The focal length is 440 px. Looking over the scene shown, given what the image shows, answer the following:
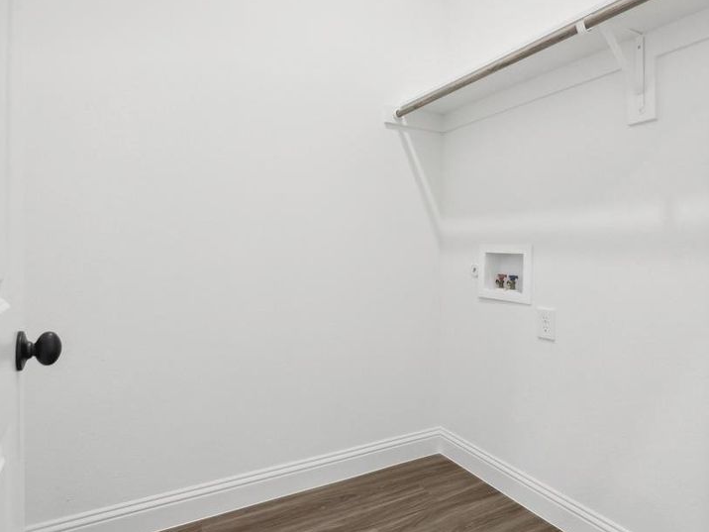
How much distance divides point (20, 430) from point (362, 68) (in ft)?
6.10

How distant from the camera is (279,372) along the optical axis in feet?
6.17

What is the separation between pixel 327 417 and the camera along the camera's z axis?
6.53ft

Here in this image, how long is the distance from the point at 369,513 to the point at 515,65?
183 cm

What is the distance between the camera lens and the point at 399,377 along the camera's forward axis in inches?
85.2

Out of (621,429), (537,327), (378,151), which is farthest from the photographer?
(378,151)

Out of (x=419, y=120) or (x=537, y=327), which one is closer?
(x=537, y=327)

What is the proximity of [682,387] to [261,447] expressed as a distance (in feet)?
5.02

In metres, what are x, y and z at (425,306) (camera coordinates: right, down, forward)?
(0.37, 0.21, 2.24)

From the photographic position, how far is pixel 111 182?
5.17 ft

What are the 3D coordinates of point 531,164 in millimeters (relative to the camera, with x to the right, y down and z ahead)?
(721, -412, 1758)

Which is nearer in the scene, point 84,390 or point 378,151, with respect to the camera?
point 84,390

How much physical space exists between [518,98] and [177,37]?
137 centimetres

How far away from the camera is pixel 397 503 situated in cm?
183

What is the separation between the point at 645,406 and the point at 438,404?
1059 millimetres

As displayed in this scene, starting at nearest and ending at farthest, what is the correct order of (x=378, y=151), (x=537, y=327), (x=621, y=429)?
1. (x=621, y=429)
2. (x=537, y=327)
3. (x=378, y=151)

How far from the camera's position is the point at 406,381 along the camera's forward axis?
2184mm

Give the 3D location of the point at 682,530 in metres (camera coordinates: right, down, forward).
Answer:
(0.98, 0.78, 1.29)

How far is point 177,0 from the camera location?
1657 millimetres

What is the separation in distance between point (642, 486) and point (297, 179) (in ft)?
5.48

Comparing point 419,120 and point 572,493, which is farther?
point 419,120

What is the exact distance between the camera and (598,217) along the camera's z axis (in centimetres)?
150

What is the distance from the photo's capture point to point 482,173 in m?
2.01
